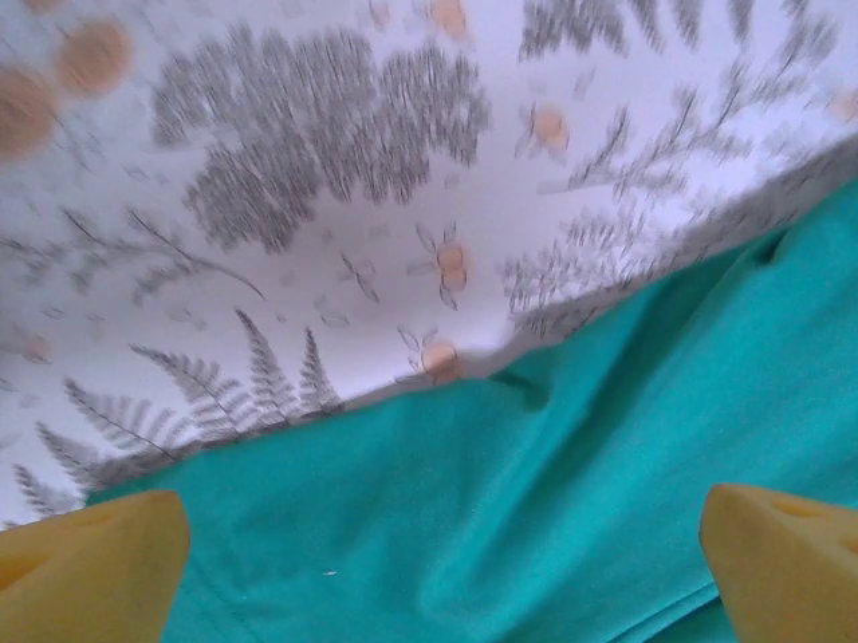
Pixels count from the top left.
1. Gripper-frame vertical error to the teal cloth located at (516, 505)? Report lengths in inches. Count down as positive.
2.3
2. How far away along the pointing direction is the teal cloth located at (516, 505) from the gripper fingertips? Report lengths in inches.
2.3
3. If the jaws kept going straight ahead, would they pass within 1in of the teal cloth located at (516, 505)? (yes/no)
no
